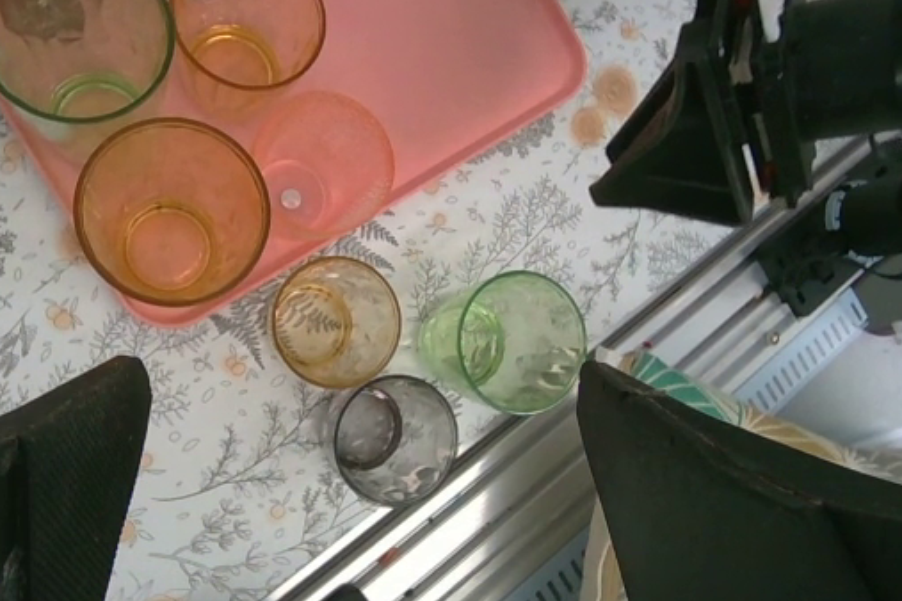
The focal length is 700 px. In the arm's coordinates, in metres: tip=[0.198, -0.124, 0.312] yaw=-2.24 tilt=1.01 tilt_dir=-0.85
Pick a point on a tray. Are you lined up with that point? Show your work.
Tray: at (451, 36)
Going straight down, the gripper lands at: (233, 369)
Gap right in the image ≈ 0.149 m
Gap up in the image ≈ 0.239 m
Image right, in the arm's axes = (cos(yaw), sin(yaw)) = (cos(-2.24), sin(-2.24)) = (-0.620, -0.784)
Image up, in the arm's axes = (-sin(yaw), cos(yaw)) = (0.784, -0.620)
Move = gap right * image right + gap up * image up = 0.149 * (-0.620, -0.784) + 0.239 * (0.784, -0.620) = (0.095, -0.265) m
Goal = tip + move = (0.198, -0.124) + (0.095, -0.265) = (0.293, -0.389) m
Distance to move = sqrt(0.095^2 + (-0.265)^2) = 0.282 m
Lined up (within 0.02 m)? 0.282 >= 0.02, so no
